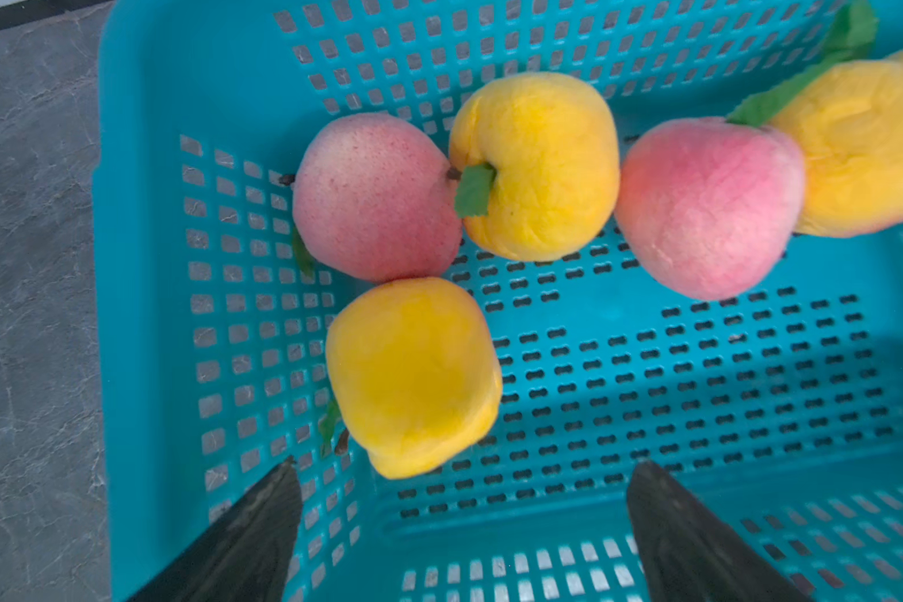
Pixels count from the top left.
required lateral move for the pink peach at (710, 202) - right
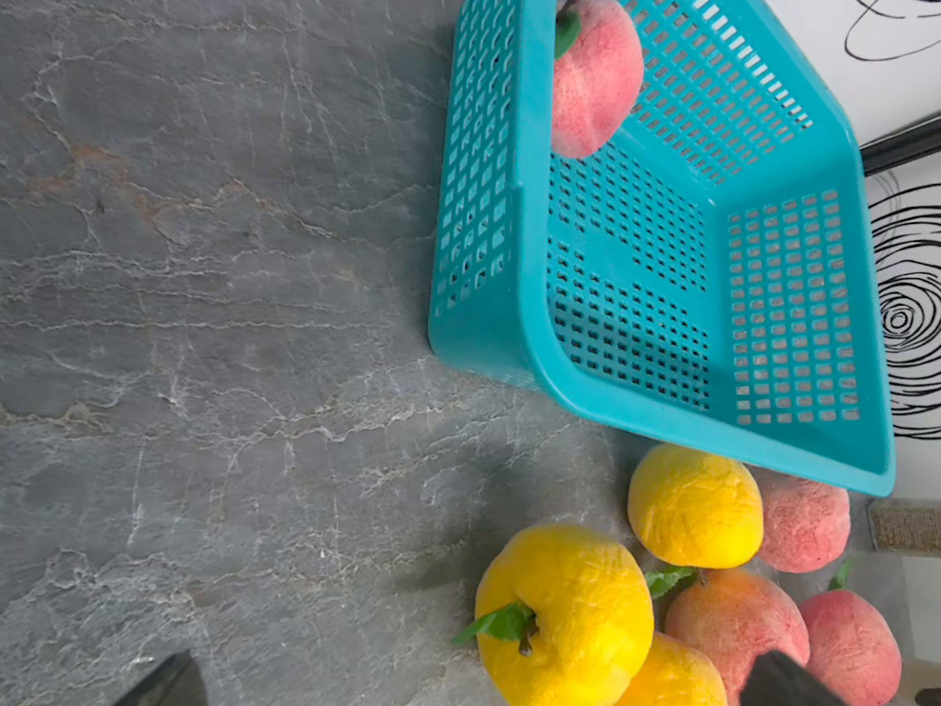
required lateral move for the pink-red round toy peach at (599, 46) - right
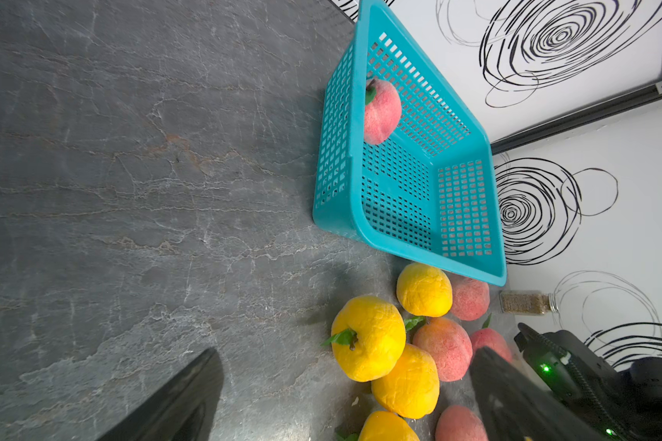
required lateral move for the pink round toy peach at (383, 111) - right
